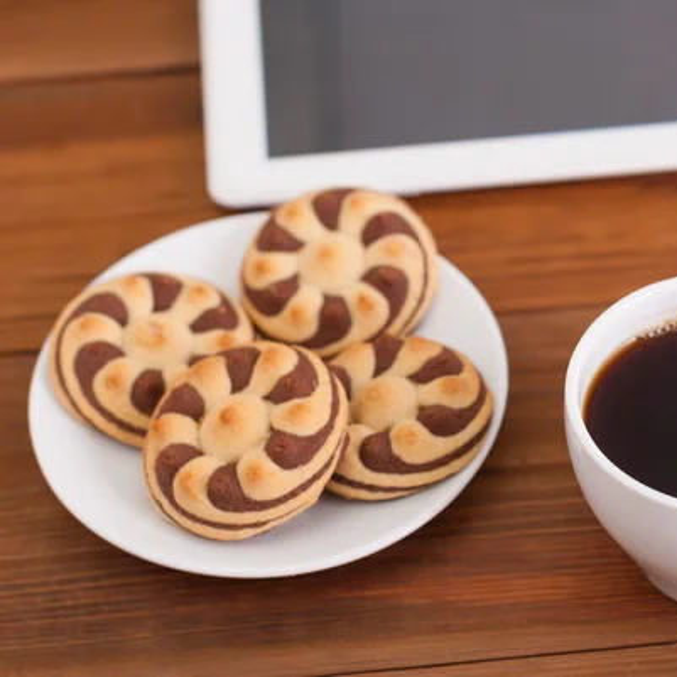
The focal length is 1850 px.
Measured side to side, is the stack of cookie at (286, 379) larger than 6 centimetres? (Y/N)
Y

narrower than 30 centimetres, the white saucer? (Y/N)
Y

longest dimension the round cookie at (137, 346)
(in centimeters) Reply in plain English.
Roughly 5.8 centimetres.

